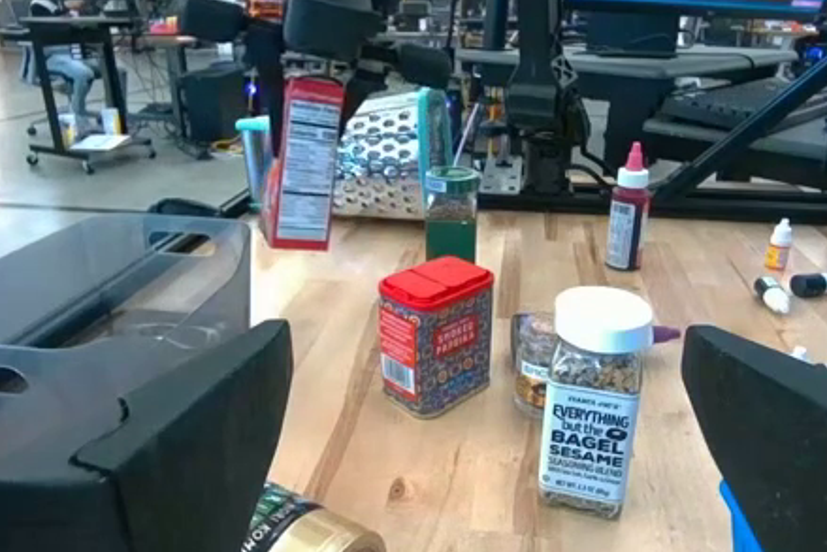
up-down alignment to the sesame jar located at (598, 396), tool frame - 12.0 cm down.
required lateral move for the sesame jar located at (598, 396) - Right.
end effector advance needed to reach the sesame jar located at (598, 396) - 16.2 cm.
